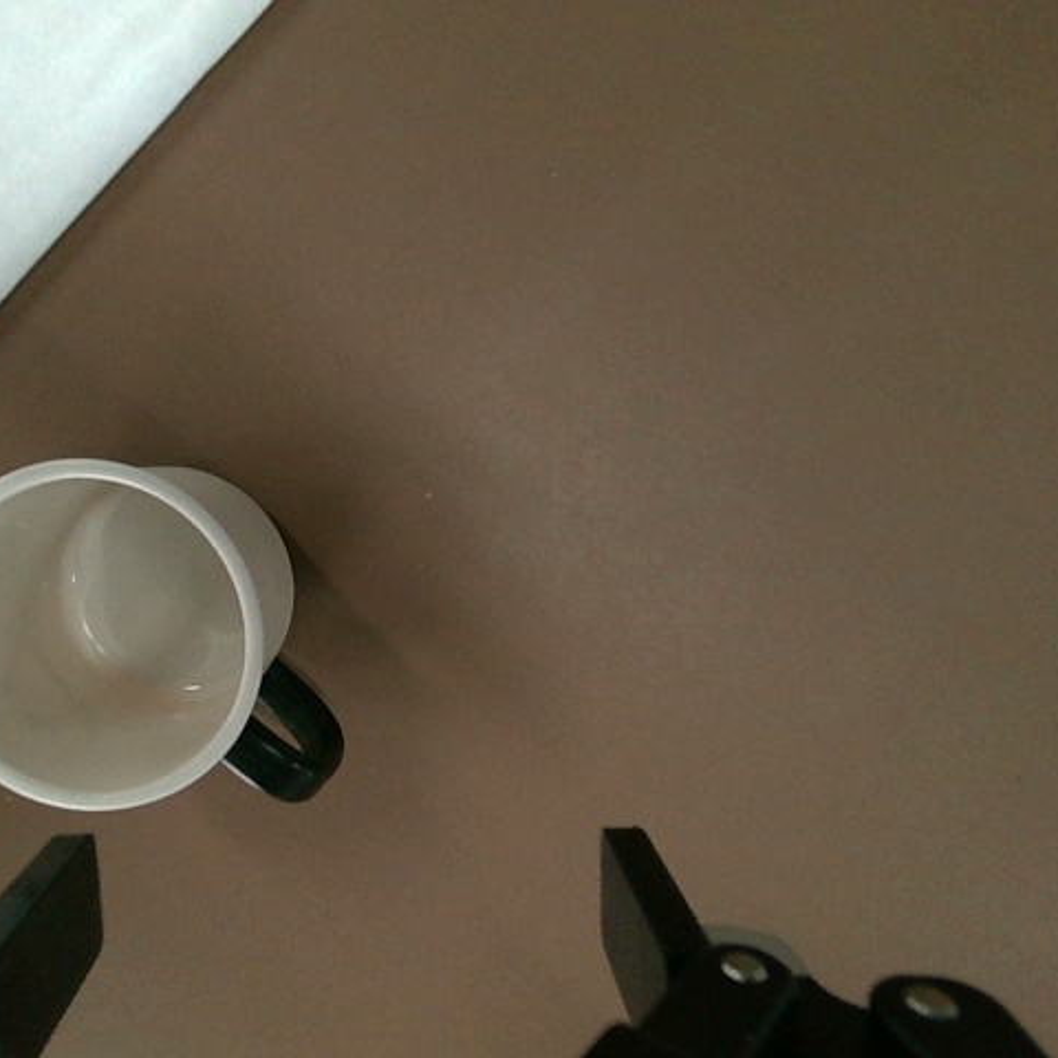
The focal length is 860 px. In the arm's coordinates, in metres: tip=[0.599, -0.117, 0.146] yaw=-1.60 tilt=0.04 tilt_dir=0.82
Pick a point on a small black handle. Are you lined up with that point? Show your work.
Small black handle: pixel (322, 743)
Spot straight below the gripper: (387, 658)
Offset right in the picture ~ -0.019 m
Offset up in the picture ~ -0.015 m
Picture right, in the arm's axes = (cos(yaw), sin(yaw)) = (cos(-1.60), sin(-1.60)) = (-0.029, -1.000)
Picture up, in the arm's axes = (-sin(yaw), cos(yaw)) = (1.000, -0.029)
Move = offset right * picture right + offset up * picture up = -0.019 * (-0.029, -1.000) + (-0.015) * (1.000, -0.029) = (-0.014, 0.019) m
Goal = tip + move = (0.599, -0.117) + (-0.014, 0.019) = (0.585, -0.098) m
Length of the move = sqrt((-0.014)**2 + 0.019**2) = 0.024 m
Lined up (within 0.02 m)? 0.024 >= 0.02, so no
